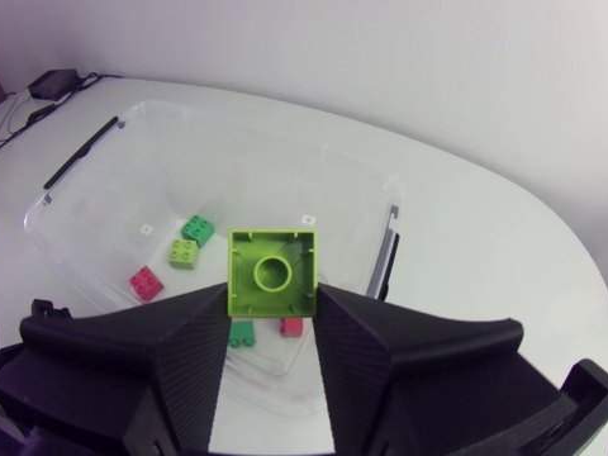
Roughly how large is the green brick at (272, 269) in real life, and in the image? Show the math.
Actual size ≈ 3.2 cm
Edges: (272, 229), (272, 317)
Size in pixels = 317 − 229 = 88 px
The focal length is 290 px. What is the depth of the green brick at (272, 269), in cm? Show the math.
Distance from the camera = focal length × actual size / size in pixels = 290 × 3.2 / 88 = 10.5 cm
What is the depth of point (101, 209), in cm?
27.0
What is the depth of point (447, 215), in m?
0.398
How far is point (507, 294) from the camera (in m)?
0.313
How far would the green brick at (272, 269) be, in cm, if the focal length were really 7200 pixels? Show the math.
Distance from the camera = focal length × actual size / size in pixels = 7200 × 3.2 / 88 = 261.8 cm
